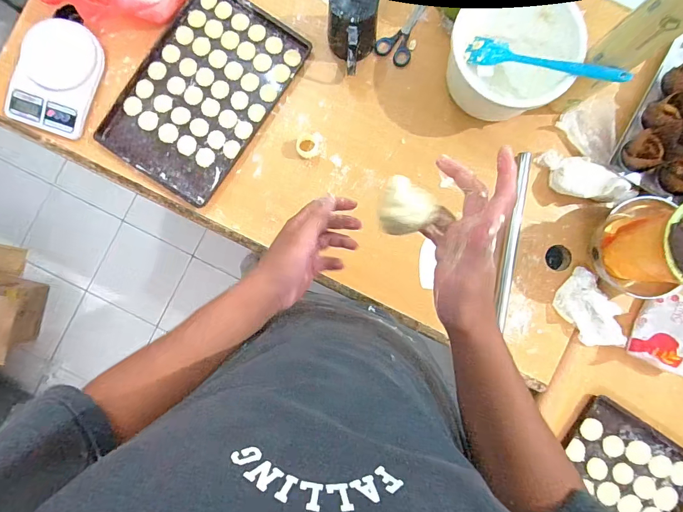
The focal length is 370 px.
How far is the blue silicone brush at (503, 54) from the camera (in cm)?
62.8
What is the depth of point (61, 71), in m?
0.663
